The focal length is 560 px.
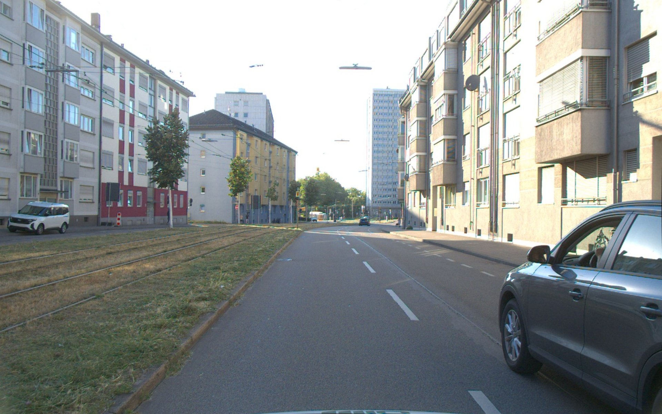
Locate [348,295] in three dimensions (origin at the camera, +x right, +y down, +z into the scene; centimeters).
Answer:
(23, 159, 1014)

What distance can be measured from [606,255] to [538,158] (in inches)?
639

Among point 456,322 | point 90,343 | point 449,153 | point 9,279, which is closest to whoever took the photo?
point 90,343

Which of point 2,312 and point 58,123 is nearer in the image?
point 2,312

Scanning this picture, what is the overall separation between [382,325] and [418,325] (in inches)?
18.7

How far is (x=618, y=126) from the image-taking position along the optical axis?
15.7 metres

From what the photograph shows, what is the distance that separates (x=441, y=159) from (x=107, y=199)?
30.1m

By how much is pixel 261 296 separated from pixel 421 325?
3520 mm

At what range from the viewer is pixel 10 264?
14.3 metres

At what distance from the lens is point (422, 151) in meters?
45.6

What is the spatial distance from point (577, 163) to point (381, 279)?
9.82 m

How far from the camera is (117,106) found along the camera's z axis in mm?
51419

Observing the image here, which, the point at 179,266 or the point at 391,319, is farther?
the point at 179,266

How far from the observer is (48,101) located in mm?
40197

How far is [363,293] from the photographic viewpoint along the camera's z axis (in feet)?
34.3

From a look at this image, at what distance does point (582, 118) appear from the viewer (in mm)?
16252

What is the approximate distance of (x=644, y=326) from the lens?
10.7 feet

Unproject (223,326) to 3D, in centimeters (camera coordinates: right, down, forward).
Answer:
(-148, 154, 729)

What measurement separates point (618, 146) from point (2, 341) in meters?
15.4

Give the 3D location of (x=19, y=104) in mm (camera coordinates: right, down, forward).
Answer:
(-20857, -6244, 36626)

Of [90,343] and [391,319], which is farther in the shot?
[391,319]

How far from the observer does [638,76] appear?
15.1 meters

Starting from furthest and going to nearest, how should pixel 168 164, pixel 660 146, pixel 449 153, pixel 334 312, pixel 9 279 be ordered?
1. pixel 168 164
2. pixel 449 153
3. pixel 660 146
4. pixel 9 279
5. pixel 334 312
